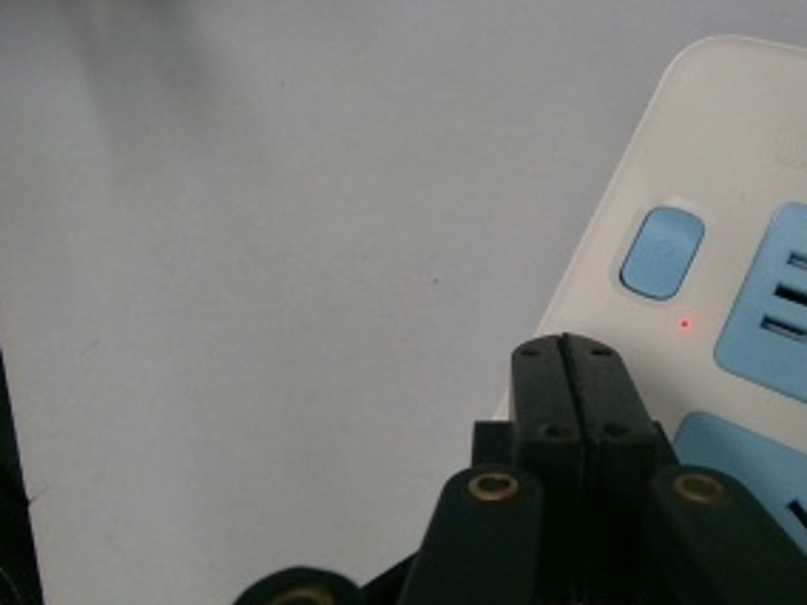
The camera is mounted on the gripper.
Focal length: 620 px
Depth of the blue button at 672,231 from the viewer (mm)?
Roughly 116 mm
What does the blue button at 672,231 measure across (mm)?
Roughly 11 mm
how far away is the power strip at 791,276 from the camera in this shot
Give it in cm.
Roughly 10.8 cm
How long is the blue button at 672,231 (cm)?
Roughly 1.8 cm
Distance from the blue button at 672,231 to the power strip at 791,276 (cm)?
Roughly 2.2 cm
